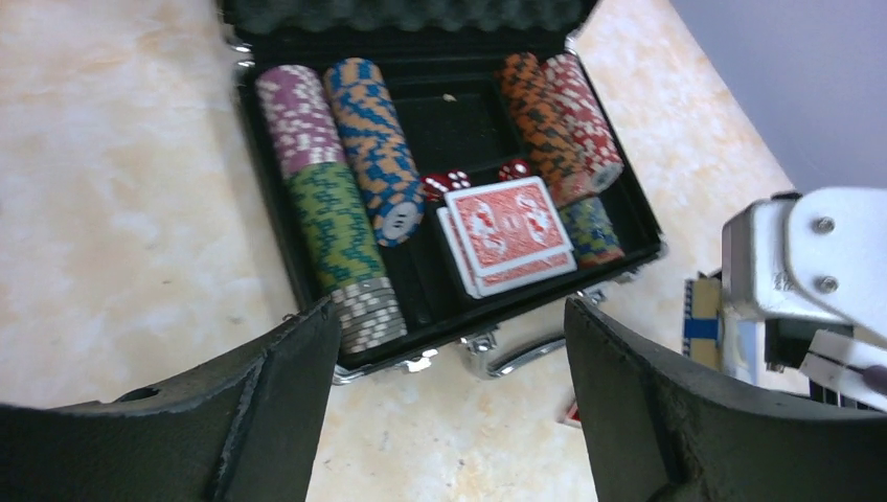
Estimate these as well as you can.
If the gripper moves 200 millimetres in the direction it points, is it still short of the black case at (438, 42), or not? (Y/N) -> Y
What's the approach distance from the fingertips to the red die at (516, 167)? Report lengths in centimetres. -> 19.4 centimetres
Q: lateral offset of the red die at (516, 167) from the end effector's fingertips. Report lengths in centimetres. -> 5.0 centimetres right
